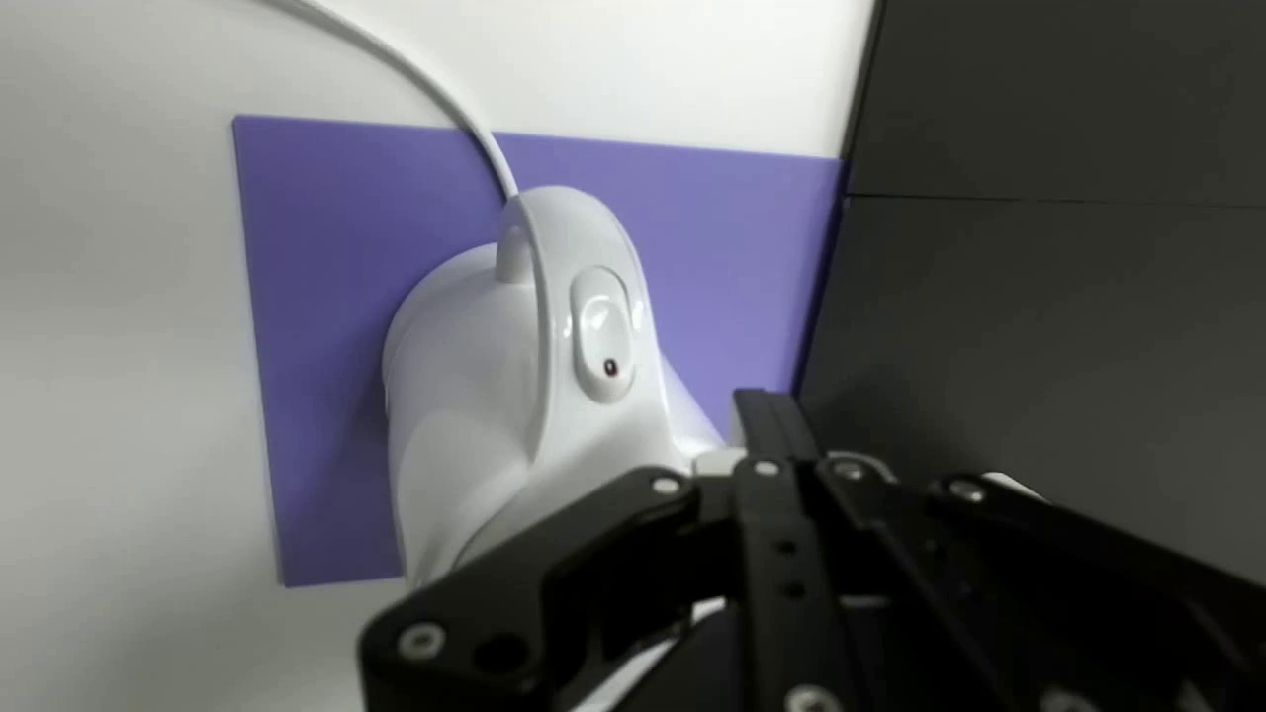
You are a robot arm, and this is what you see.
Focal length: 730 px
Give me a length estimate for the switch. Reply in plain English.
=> 3.9 centimetres or so.
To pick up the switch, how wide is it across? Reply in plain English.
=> I'd say 1.7 centimetres.
